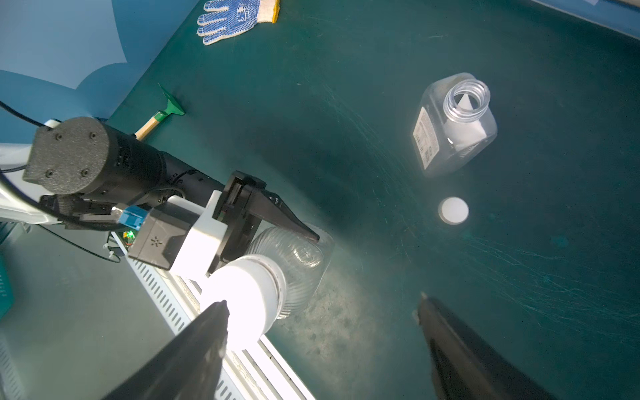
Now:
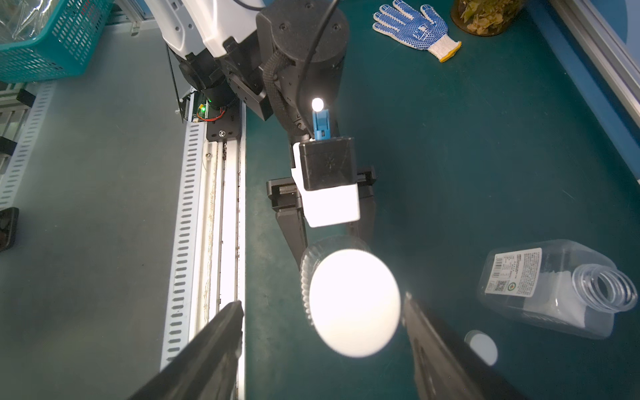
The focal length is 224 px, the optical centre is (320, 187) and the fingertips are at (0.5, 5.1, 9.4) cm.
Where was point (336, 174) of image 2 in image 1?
[171, 240]
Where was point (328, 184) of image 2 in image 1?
[176, 250]
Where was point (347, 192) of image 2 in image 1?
[194, 239]
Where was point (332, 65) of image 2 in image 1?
[116, 164]
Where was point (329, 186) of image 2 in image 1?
[178, 251]
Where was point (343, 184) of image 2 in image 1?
[185, 237]
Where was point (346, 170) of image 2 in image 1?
[175, 229]
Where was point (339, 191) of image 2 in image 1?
[188, 245]
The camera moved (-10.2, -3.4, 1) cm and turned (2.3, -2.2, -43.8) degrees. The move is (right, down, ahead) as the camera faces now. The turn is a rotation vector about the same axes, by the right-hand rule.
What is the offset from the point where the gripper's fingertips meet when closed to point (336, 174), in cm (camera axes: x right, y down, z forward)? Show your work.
Same point in image 1: (171, 240)
Lens distortion: small
Without the rotation = (171, 240) rotated by (-2.3, 2.2, 43.8) degrees = (184, 135)
Disparity in x = 184 - 336 = -152 px
Pixels from centre = 184 - 320 = -136 px
Depth = (focal length * move right - pixels from centre * move ahead) / disparity = (224 * (-10.2) - (-136) * 1) / (-152) = (-2284.8 - (-136)) / (-152) = -2148.8 / (-152) = 14.1 cm
Right of the camera = (x - centre x) * depth / focal length = (336 - 320) * 14.1 / 224 = 1.0 cm
Down from the camera = (y - centre y) * depth / focal length = (174 - 187) * 14.1 / 224 = -0.8 cm
From the fingertips = (right, down, depth) - fingertips = (1.0, -0.8, 14.1) - (0.5, 5.1, 9.4) = (0.5, -5.9, 4.7) cm
Between the fingers? no
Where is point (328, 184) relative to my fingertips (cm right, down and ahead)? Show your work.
Same point in image 1: (176, 250)
Lens distortion: small
Without the rotation = (176, 250) rotated by (-2.3, 2.2, 43.8) degrees = (180, 145)
Disparity in x = 180 - 328 = -148 px
Pixels from centre = 180 - 320 = -140 px
Depth = (focal length * move right - pixels from centre * move ahead) / disparity = (224 * (-10.2) - (-140) * 1) / (-148) = (-2284.8 - (-140)) / (-148) = -2144.8 / (-148) = 14.5 cm
Right of the camera = (x - centre x) * depth / focal length = (328 - 320) * 14.5 / 224 = 0.5 cm
Down from the camera = (y - centre y) * depth / focal length = (184 - 187) * 14.5 / 224 = -0.2 cm
From the fingertips = (right, down, depth) - fingertips = (0.5, -0.2, 14.5) - (0.5, 5.1, 9.4) = (0.0, -5.3, 5.1) cm
Between the fingers? no
